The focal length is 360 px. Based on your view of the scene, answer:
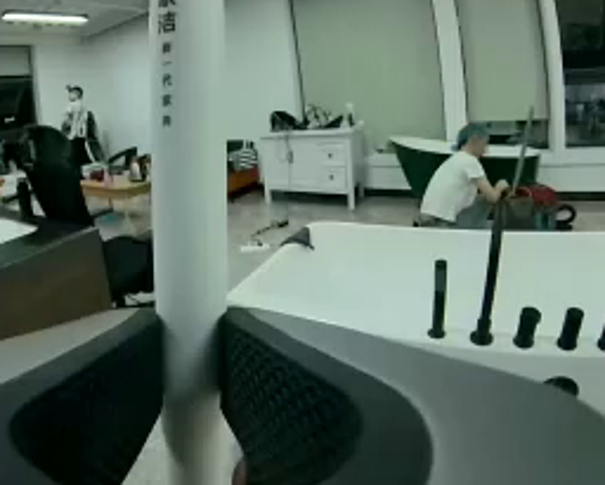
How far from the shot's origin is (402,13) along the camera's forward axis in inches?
123.07

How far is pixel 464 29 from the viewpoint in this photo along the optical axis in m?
2.999

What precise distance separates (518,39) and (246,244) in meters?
3.055

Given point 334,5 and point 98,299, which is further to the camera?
point 334,5

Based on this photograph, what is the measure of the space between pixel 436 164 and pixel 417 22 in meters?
1.533

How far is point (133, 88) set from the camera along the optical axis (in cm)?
453.8

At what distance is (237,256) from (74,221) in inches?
58.49

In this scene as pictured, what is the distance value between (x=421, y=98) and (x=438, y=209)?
1.816 m

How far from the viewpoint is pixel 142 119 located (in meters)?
4.648

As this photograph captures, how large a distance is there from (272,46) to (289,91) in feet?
1.855

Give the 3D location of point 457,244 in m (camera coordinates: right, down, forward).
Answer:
(0.596, 0.027, 1.430)

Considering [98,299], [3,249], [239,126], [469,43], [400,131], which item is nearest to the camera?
[3,249]

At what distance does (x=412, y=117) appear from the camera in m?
3.558

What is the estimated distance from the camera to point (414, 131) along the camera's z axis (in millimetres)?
3610

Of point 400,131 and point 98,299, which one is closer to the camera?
point 98,299

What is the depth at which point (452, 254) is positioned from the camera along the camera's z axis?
1.434m

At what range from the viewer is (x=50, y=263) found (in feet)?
3.161

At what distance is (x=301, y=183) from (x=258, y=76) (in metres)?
1.437

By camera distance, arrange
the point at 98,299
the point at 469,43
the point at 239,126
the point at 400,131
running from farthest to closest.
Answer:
the point at 239,126 → the point at 400,131 → the point at 469,43 → the point at 98,299

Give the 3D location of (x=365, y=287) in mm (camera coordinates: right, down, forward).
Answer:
(251, 182, 1524)

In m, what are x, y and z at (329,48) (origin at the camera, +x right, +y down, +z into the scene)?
(0.386, -2.035, 3.522)

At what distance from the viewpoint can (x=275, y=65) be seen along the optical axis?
373.0cm

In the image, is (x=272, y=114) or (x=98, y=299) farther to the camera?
(x=272, y=114)
